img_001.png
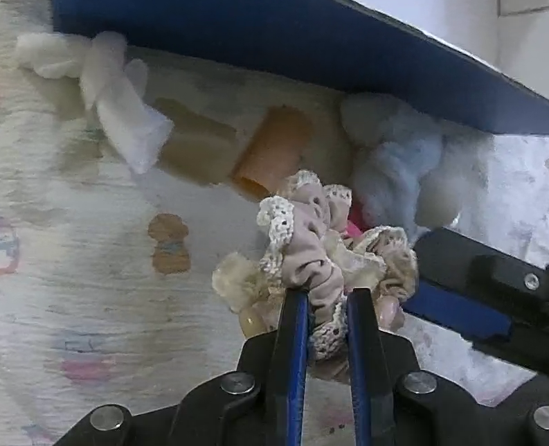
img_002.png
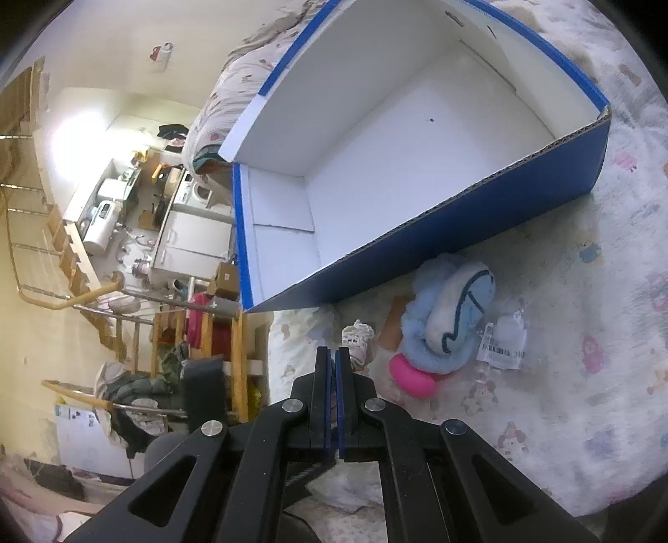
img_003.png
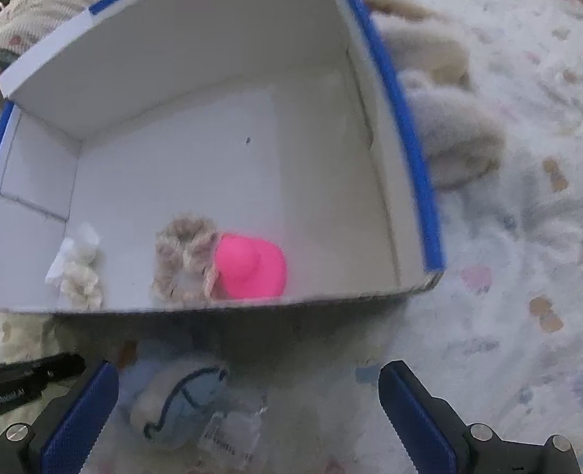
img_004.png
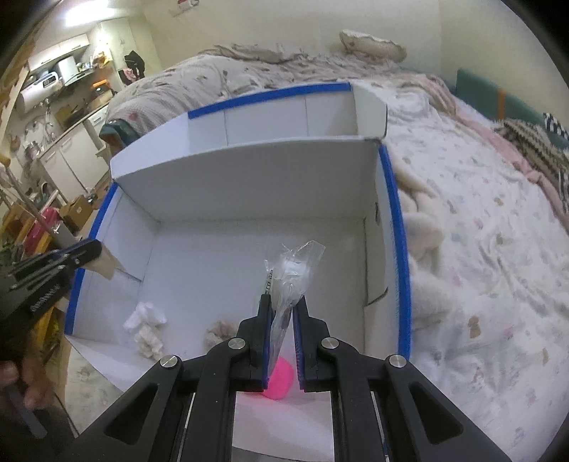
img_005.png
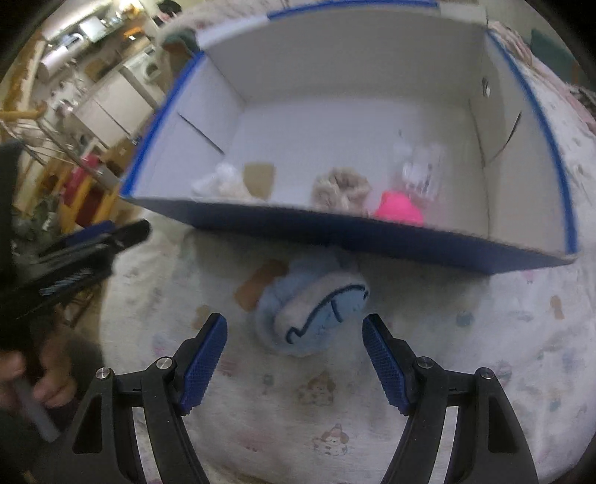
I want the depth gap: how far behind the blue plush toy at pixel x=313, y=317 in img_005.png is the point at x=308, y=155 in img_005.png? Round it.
I'd say 0.11 meters.
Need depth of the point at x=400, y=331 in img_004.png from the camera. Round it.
That's 0.10 meters.
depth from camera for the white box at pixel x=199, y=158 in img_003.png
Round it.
The camera is 0.27 meters from the white box at pixel x=199, y=158 in img_003.png.
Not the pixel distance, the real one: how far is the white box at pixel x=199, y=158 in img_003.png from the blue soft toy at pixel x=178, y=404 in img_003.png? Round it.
Estimated: 0.20 meters.
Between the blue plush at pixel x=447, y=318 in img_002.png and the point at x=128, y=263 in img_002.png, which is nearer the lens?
The blue plush at pixel x=447, y=318 in img_002.png, by the look of it.
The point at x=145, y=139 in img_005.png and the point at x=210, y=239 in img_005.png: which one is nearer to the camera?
The point at x=145, y=139 in img_005.png, it seems.
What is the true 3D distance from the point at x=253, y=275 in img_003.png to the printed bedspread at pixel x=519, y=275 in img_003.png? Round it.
Around 0.18 meters.
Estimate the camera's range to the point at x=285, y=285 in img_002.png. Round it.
It's about 0.31 meters away.
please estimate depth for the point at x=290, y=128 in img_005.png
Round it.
The depth is 0.25 meters.
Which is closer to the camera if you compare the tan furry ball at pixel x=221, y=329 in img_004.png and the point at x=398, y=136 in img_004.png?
The tan furry ball at pixel x=221, y=329 in img_004.png is the nearer one.
